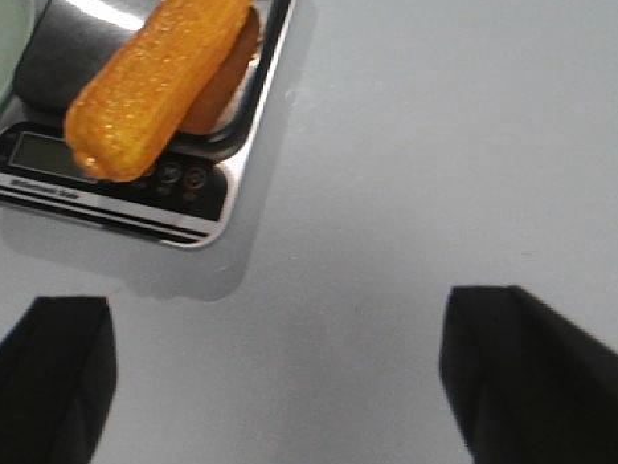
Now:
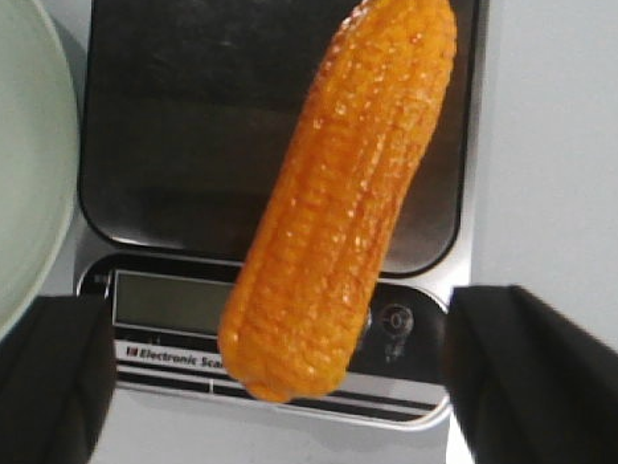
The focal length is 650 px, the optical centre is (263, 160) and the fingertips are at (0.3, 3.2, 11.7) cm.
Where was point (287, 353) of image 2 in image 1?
[101, 117]
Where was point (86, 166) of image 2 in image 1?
[24, 59]
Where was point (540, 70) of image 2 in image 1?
[324, 67]
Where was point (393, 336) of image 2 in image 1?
[190, 187]
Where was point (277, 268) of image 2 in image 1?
[110, 75]
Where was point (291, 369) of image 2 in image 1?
[101, 126]
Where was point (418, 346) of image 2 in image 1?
[205, 196]
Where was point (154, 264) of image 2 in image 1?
[48, 130]
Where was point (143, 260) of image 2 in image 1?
[41, 127]
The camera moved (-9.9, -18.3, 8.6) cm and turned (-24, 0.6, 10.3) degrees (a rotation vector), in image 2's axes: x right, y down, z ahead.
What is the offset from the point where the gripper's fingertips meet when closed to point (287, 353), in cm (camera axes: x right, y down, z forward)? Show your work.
Match in image 1: (101, 117)
Lens distortion: small
With the camera's turn undone = (101, 117) rotated by (24, -0.6, -10.3) degrees = (42, -145)
Parallax in y = -145 − 353 = -498 px
Pixels from centre = -145 − 160 = -305 px
Depth = (focal length × move down − pixels from centre × move ahead) ÷ parallax = (650 × (-18.3) − (-305) × 8.6) ÷ (-498) = (-11895 − (-2623)) ÷ (-498) = -9272 ÷ (-498) = 18.6 cm
Right of the camera = (x − centre x) × depth ÷ focal length = (287 − 263) × 18.6 ÷ 650 = 0.7 cm
Down from the camera = (y − centre y) × depth ÷ focal length = (353 − 160) × 18.6 ÷ 650 = 5.5 cm
From the fingertips = (right, down, depth) − fingertips = (0.7, 5.5, 18.6) − (0.3, 3.2, 11.7) = (0.4, 2.3, 6.9) cm
Between the fingers? no
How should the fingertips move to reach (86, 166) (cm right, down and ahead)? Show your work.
Match in image 1: (24, 59)
Lens distortion: small
With the camera's turn undone = (24, 59) rotated by (24, -0.6, -10.3) degrees = (-66, -201)
Parallax in y = -201 − 166 = -367 px
Pixels from centre = -201 − 160 = -361 px
Depth = (focal length × move down − pixels from centre × move ahead) ÷ parallax = (650 × (-18.3) − (-361) × 8.6) ÷ (-367) = (-11895 − (-3104.6)) ÷ (-367) = -8790.4 ÷ (-367) = 24.0 cm
Right of the camera = (x − centre x) × depth ÷ focal length = (86 − 263) × 24.0 ÷ 650 = -6.5 cm
Down from the camera = (y − centre y) × depth ÷ focal length = (166 − 160) × 24.0 ÷ 650 = 0.2 cm
From the fingertips = (right, down, depth) − fingertips = (-6.5, 0.2, 24.0) − (0.3, 3.2, 11.7) = (-6.8, -3.0, 12.3) cm
Between the fingers? no
